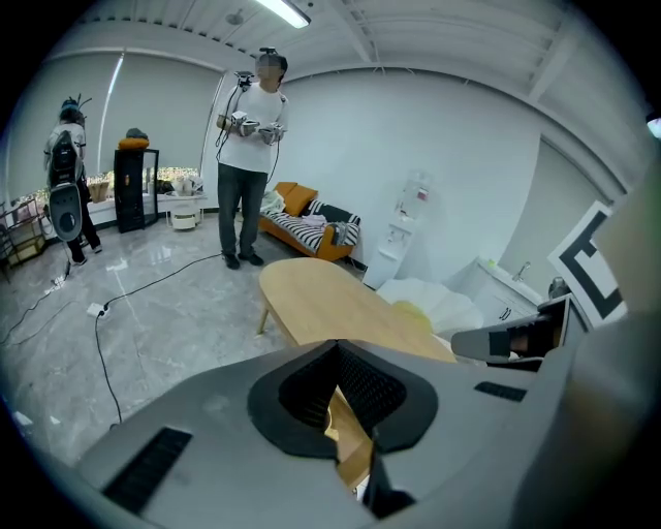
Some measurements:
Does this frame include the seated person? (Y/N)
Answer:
N
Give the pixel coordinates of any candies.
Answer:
Not found
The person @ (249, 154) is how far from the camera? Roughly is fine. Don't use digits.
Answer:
Three feet
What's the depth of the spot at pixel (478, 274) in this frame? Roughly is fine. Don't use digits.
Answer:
Four feet
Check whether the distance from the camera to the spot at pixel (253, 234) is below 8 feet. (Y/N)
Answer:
Y
